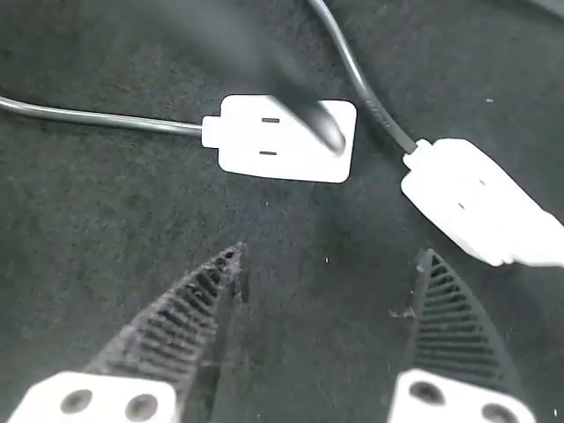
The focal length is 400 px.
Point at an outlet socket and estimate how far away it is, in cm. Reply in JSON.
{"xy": [282, 140], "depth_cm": 15.2}
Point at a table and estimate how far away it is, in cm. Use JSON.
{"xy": [89, 221], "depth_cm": 16.6}
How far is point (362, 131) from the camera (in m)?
0.16
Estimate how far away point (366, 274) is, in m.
0.17
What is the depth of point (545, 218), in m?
0.16
